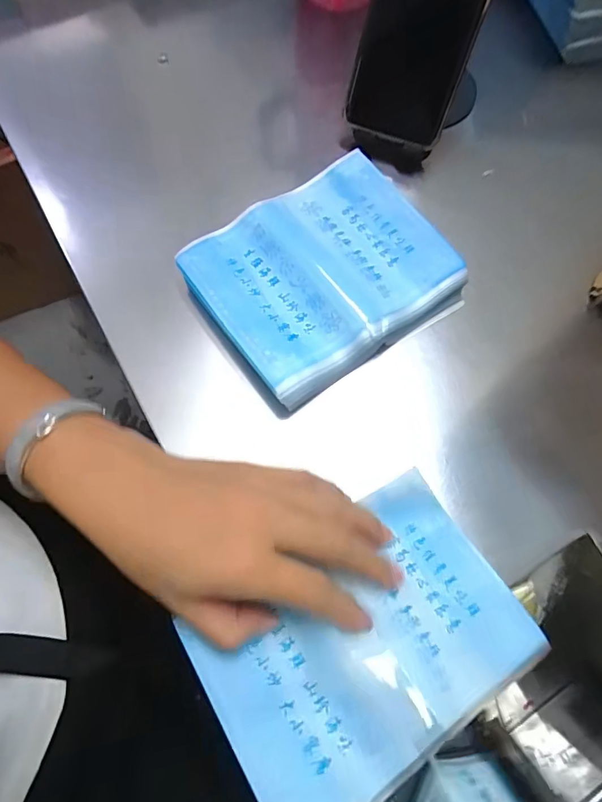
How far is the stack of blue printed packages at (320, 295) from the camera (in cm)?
30.6
